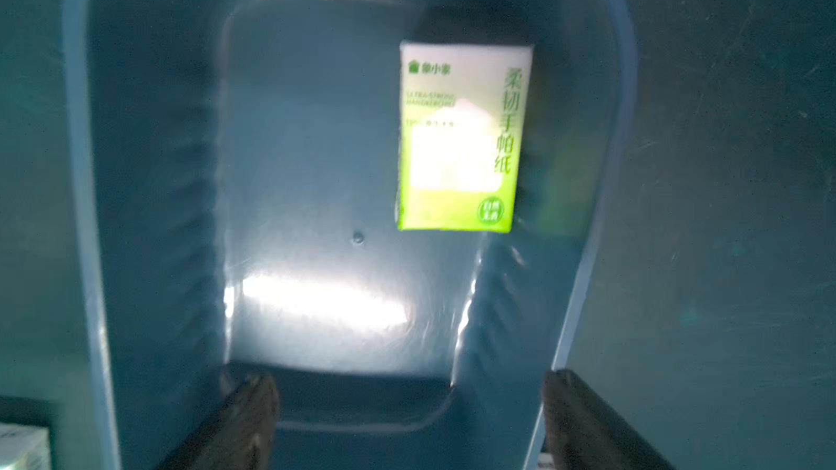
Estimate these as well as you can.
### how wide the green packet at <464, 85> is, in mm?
51 mm

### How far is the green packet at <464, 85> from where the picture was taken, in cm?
14.1 cm

